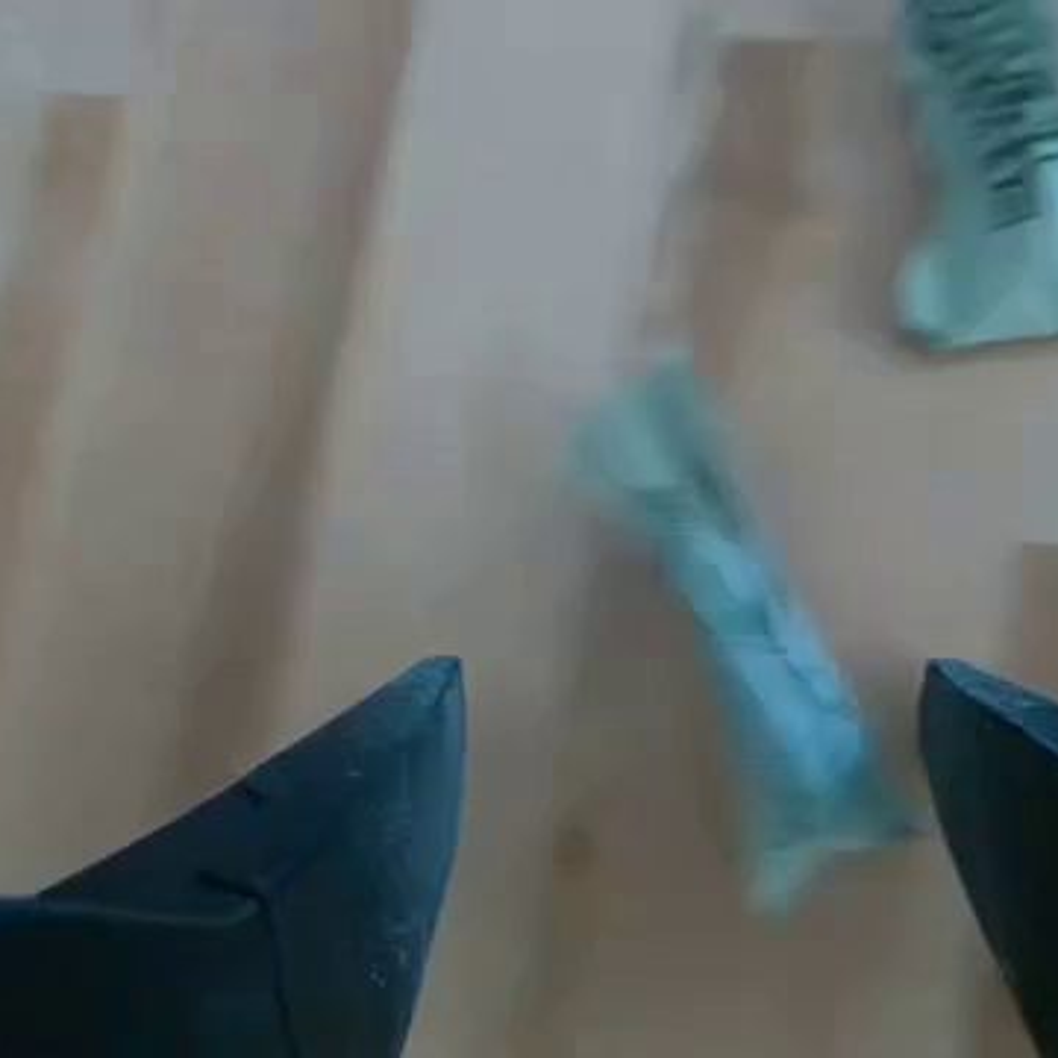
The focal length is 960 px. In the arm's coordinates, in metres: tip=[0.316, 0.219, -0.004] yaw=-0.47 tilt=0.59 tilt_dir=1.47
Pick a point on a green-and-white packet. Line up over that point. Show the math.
Green-and-white packet: at (1033, 265)
Where the gripper would land: (713, 694)
Offset right in the picture ≈ 0.039 m
Offset up in the picture ≈ 0.051 m
Picture right, in the arm's axes = (cos(yaw), sin(yaw)) = (cos(-0.47), sin(-0.47)) = (0.892, -0.453)
Picture up, in the arm's axes = (-sin(yaw), cos(yaw)) = (0.453, 0.892)
Move = offset right × picture right + offset up × picture up = 0.039 × (0.892, -0.453) + 0.051 × (0.453, 0.892) = (0.058, 0.028) m
New position = tip + move = (0.316, 0.219) + (0.058, 0.028) = (0.374, 0.247) m
Length of the move = √(0.058² + 0.028²) = 0.064 m
Lined up before the move (within 0.02 m)? 0.064 ≥ 0.02, so no
